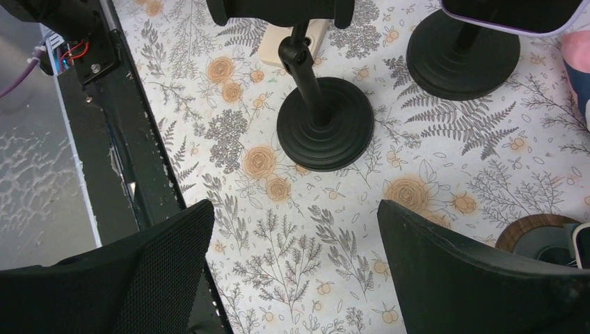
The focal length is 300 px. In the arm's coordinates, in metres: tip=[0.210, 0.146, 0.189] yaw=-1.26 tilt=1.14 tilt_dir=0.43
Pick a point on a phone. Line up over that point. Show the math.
Phone: pixel (527, 17)
Going straight down, the gripper lands at: (339, 228)
Gap right in the image ≈ 0.133 m
Gap up in the image ≈ 0.112 m
Image right, in the arm's axes = (cos(yaw), sin(yaw)) = (cos(-1.26), sin(-1.26)) = (0.306, -0.952)
Image up, in the arm's axes = (-sin(yaw), cos(yaw)) = (0.952, 0.306)
Move = gap right × image right + gap up × image up = 0.133 × (0.306, -0.952) + 0.112 × (0.952, 0.306) = (0.147, -0.092) m
Goal = tip + move = (0.210, 0.146) + (0.147, -0.092) = (0.357, 0.054) m
Distance to move = √(0.147² + (-0.092)²) = 0.173 m
Lined up before the move (within 0.02 m)? 0.173 ≥ 0.02, so no
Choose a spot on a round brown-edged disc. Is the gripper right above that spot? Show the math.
Round brown-edged disc: pixel (533, 222)
Going straight down, the gripper lands at: (339, 228)
Gap right in the image ≈ 0.183 m
Gap up in the image ≈ 0.002 m
Image right, in the arm's axes = (cos(yaw), sin(yaw)) = (cos(-1.26), sin(-1.26)) = (0.306, -0.952)
Image up, in the arm's axes = (-sin(yaw), cos(yaw)) = (0.952, 0.306)
Move = gap right × image right + gap up × image up = 0.183 × (0.306, -0.952) + 0.002 × (0.952, 0.306) = (0.058, -0.174) m
Goal = tip + move = (0.210, 0.146) + (0.058, -0.174) = (0.268, -0.028) m
Distance to move = √(0.058² + (-0.174)²) = 0.183 m
Lined up (within 0.02 m)? 0.183 ≥ 0.02, so no
